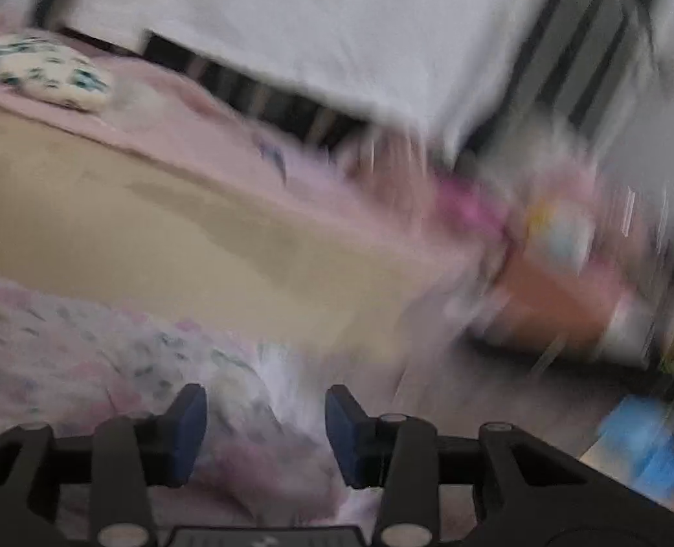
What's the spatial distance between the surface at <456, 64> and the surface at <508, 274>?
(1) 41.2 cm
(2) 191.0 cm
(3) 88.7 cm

1

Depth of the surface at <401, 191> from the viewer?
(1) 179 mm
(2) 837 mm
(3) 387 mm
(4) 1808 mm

2

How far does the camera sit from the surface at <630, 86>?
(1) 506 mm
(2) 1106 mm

2

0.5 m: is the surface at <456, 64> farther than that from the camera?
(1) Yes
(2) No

1

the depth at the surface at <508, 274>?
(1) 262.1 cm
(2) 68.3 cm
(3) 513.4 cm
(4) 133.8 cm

2

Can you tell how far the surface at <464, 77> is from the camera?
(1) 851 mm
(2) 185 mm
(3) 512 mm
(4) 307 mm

1

